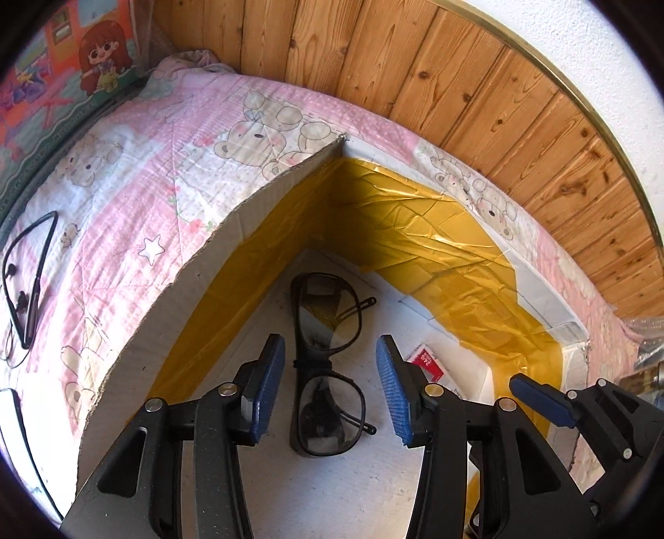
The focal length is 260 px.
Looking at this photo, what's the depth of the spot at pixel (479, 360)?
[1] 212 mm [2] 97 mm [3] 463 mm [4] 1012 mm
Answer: [1]
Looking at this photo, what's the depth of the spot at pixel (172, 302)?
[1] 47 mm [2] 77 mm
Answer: [2]
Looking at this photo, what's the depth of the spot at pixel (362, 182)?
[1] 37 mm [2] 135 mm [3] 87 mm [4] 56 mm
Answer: [2]
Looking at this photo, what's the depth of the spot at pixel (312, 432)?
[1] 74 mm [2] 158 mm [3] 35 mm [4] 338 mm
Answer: [2]
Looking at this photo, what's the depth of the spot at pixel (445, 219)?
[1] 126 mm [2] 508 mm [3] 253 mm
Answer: [1]
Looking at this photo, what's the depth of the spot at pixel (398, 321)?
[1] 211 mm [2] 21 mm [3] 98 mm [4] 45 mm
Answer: [1]
